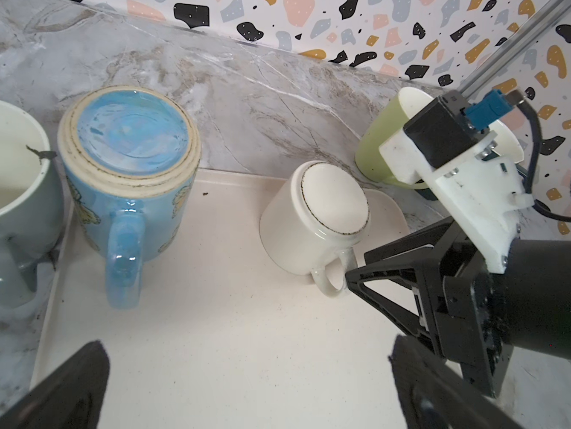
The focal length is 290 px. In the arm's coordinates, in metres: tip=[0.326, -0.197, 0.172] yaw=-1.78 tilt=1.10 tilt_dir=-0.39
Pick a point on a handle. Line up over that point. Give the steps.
Handle: at (125, 249)
Where the gripper would land: (181, 380)
Offset right in the image ≈ -0.052 m
Offset up in the image ≈ 0.054 m
Image right, in the arm's axes = (cos(yaw), sin(yaw)) = (cos(-1.78), sin(-1.78)) = (-0.208, -0.978)
Image up, in the arm's axes = (-sin(yaw), cos(yaw)) = (0.978, -0.208)
Move = offset right × image right + offset up × image up = -0.052 × (-0.208, -0.978) + 0.054 × (0.978, -0.208) = (0.064, 0.040) m
Goal = tip + move = (0.326, -0.197) + (0.064, 0.040) = (0.390, -0.157) m
Distance to move = √(0.064² + 0.040²) = 0.075 m
Lined up before moving (within 0.02 m)? 0.075 ≥ 0.02, so no
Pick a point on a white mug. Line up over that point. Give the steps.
White mug: at (315, 215)
Where the gripper would land: (181, 380)
Offset right in the image ≈ 0.082 m
Offset up in the image ≈ 0.106 m
Image right, in the arm's axes = (cos(yaw), sin(yaw)) = (cos(-1.78), sin(-1.78)) = (-0.208, -0.978)
Image up, in the arm's axes = (-sin(yaw), cos(yaw)) = (0.978, -0.208)
Move = offset right × image right + offset up × image up = 0.082 × (-0.208, -0.978) + 0.106 × (0.978, -0.208) = (0.087, -0.102) m
Goal = tip + move = (0.326, -0.197) + (0.087, -0.102) = (0.413, -0.299) m
Distance to move = √(0.087² + (-0.102)²) = 0.134 m
Lined up before moving (within 0.02 m)? 0.134 ≥ 0.02, so no
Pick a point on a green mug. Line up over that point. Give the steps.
Green mug: at (412, 99)
Where the gripper would land: (181, 380)
Offset right in the image ≈ 0.237 m
Offset up in the image ≈ 0.285 m
Image right, in the arm's axes = (cos(yaw), sin(yaw)) = (cos(-1.78), sin(-1.78)) = (-0.208, -0.978)
Image up, in the arm's axes = (-sin(yaw), cos(yaw)) = (0.978, -0.208)
Move = offset right × image right + offset up × image up = 0.237 × (-0.208, -0.978) + 0.285 × (0.978, -0.208) = (0.229, -0.291) m
Goal = tip + move = (0.326, -0.197) + (0.229, -0.291) = (0.555, -0.488) m
Distance to move = √(0.229² + (-0.291)²) = 0.370 m
Lined up before moving (within 0.02 m)? 0.370 ≥ 0.02, so no
